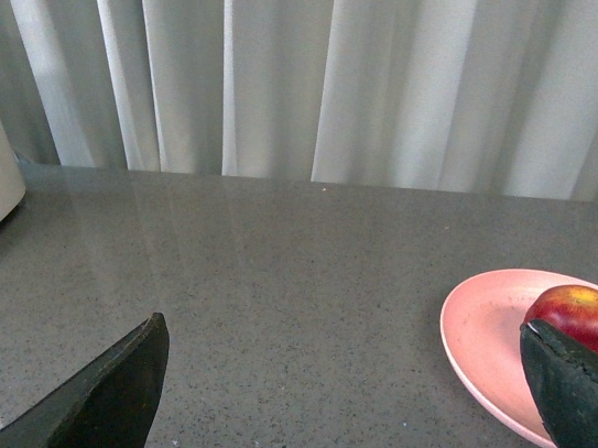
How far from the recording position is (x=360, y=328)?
17.45 inches

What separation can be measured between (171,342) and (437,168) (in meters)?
0.49

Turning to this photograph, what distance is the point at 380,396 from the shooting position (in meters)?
0.37

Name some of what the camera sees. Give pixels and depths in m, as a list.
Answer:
- apple (578, 317): 0.360 m

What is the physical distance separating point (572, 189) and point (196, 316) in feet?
2.03

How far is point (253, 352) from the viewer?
1.361 feet

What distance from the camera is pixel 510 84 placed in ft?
2.11

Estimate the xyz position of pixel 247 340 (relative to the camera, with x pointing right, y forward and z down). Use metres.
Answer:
(-0.051, 0.428, 0.115)

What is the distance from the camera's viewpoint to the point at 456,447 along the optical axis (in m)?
0.33

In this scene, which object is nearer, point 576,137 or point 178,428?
point 178,428

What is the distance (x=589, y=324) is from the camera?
355 millimetres

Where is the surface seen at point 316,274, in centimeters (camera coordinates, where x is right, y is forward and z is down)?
(2.1, 52.4, 6.1)

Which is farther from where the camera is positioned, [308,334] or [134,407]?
[308,334]

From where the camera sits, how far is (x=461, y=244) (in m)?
0.58

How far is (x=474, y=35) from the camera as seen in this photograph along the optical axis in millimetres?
602

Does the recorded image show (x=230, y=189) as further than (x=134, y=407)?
Yes

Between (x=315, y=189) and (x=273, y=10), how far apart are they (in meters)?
0.28

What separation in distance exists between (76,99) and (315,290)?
20.84 inches
